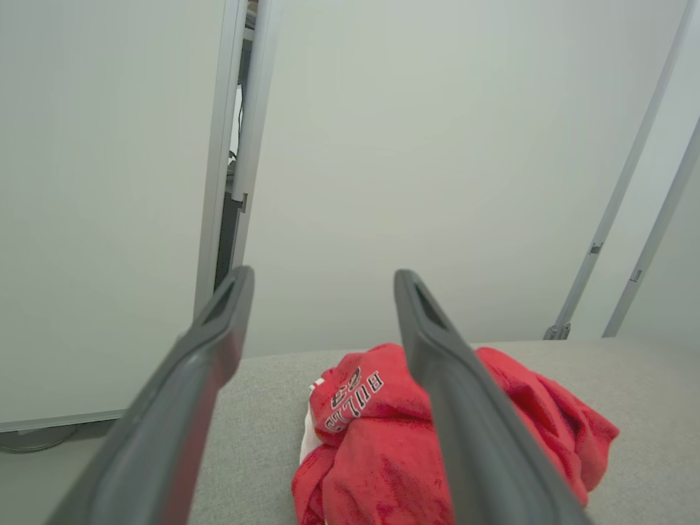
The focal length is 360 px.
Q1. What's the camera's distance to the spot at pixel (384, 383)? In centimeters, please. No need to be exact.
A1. 24

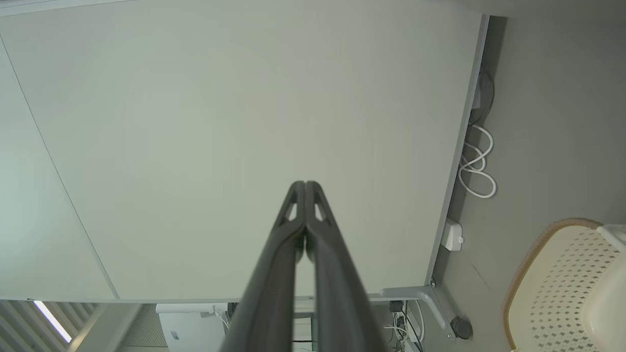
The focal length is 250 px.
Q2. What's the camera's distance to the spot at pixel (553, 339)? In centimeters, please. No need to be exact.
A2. 42

